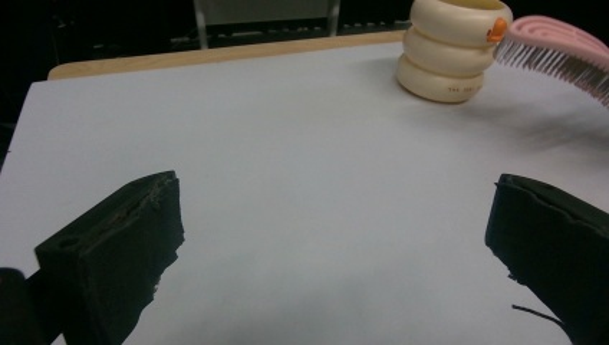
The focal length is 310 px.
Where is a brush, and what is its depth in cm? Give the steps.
Pixel: (549, 46)
Endpoints: (553, 75), (573, 26)
Apparent span = √((573 − 553)² + (75 − 26)²) = 53 px
True span ≈ 4.4 cm
Distance = focal length × true span ÷ apparent span = 310 × 4.4 ÷ 53 = 25.7 cm
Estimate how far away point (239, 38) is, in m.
1.962
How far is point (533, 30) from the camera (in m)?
0.260
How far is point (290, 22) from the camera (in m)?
1.886
